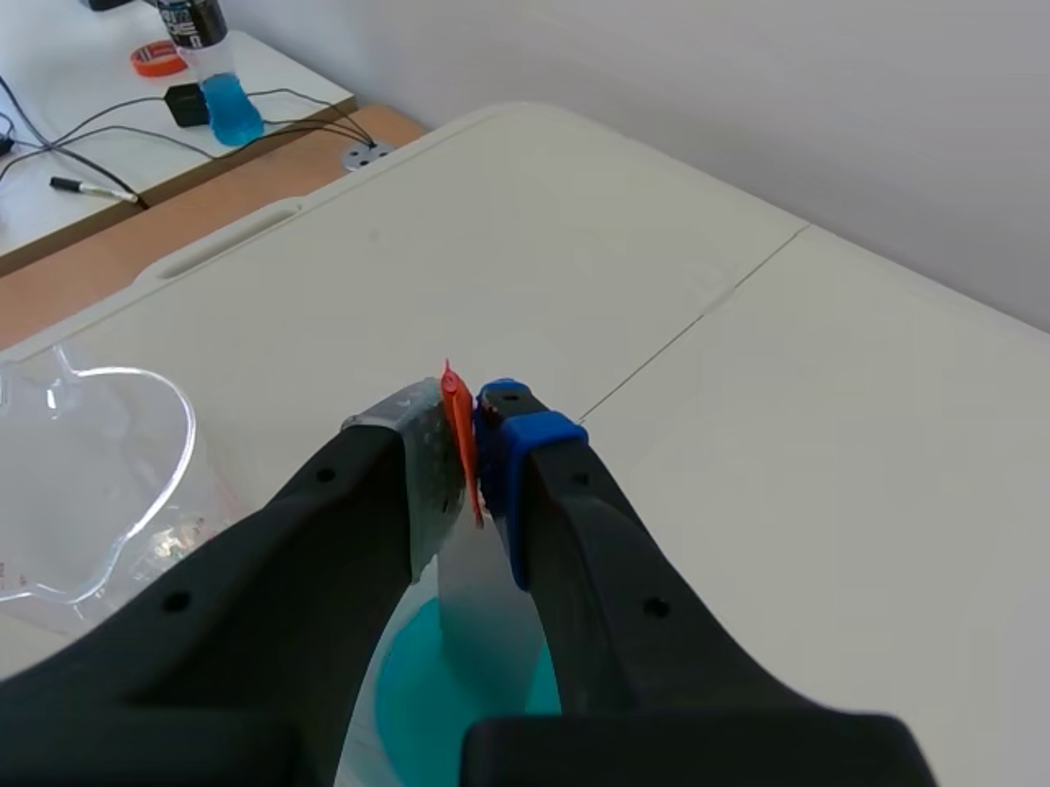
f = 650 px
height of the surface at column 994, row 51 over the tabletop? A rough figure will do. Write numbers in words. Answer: Three inches
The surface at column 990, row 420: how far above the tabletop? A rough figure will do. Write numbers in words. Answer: Zero inches
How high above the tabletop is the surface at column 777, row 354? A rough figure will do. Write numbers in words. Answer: Zero inches
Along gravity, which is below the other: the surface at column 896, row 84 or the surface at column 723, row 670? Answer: The surface at column 896, row 84
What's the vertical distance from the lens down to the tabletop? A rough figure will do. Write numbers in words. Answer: Ten inches
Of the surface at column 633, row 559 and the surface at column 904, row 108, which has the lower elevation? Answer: The surface at column 904, row 108
